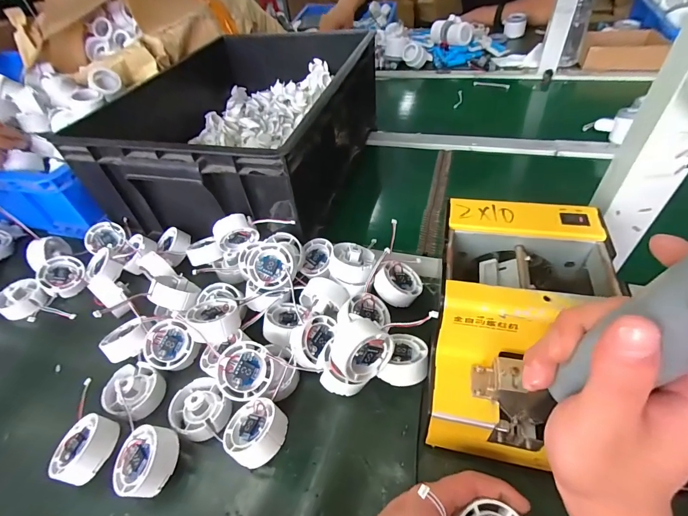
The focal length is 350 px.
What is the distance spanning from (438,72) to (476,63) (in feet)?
0.337

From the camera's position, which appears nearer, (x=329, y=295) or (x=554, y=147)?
(x=329, y=295)

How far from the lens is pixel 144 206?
20.29 inches

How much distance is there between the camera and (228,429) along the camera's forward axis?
1.083 ft

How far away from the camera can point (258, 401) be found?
33.8 cm

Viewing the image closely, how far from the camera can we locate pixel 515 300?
0.252 m

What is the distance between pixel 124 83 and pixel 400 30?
75.7 cm

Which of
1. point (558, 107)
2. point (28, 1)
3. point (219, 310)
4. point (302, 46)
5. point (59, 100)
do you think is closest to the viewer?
point (219, 310)

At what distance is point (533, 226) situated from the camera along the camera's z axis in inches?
11.79

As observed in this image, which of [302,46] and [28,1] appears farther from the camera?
[28,1]

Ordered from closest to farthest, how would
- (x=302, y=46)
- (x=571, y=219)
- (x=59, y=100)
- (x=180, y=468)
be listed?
1. (x=571, y=219)
2. (x=180, y=468)
3. (x=59, y=100)
4. (x=302, y=46)

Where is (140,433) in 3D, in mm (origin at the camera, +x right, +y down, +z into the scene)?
(-186, 161, 325)

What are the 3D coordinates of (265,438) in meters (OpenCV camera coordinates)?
(-0.067, 0.154, 0.304)

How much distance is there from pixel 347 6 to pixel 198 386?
3.445 feet

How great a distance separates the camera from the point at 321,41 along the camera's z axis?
0.714 m

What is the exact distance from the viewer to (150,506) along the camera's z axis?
312 mm

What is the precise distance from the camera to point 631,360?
13.4cm

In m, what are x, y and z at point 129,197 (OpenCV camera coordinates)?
(-0.312, -0.089, 0.515)

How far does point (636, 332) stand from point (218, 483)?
13.50 inches

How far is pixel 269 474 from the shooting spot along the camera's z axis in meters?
0.322

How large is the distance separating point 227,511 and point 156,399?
138 mm

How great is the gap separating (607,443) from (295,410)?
0.274 meters

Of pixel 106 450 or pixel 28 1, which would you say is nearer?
pixel 106 450
